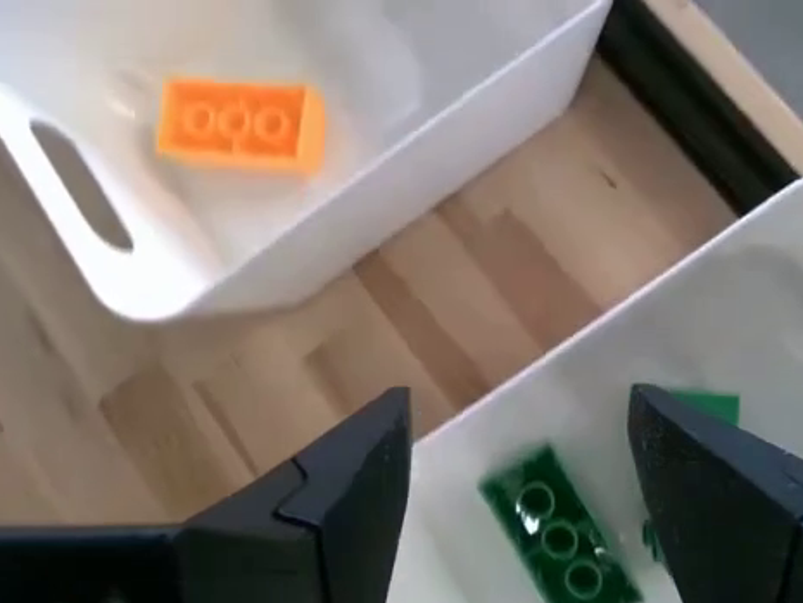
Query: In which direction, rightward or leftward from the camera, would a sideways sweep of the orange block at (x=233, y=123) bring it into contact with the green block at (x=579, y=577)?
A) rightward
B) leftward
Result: A
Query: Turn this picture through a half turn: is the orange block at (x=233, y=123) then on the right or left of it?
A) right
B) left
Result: A
